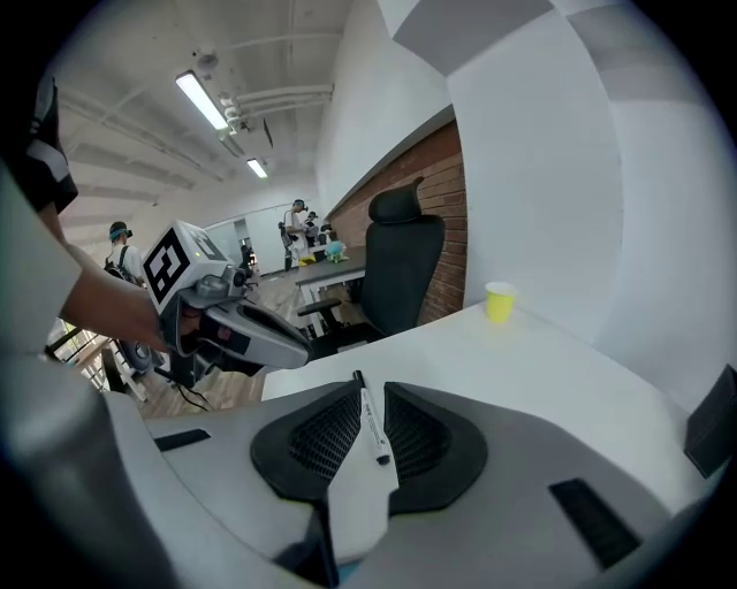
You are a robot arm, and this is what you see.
distance camera to the spot at pixel [389, 221]:
70 cm
camera-nearest of the spot at pixel [422, 381] and the spot at pixel [324, 177]:
the spot at pixel [422, 381]
the spot at pixel [358, 339] z distance from camera:
90 cm
the spot at pixel [496, 360] observed depth:
25 cm
distance from camera to the spot at pixel [261, 356]:
14 cm
depth of the spot at pixel [355, 222]:
220 cm
estimated 3D distance, the spot at pixel [422, 381] to the spot at pixel [496, 360]:
14 cm
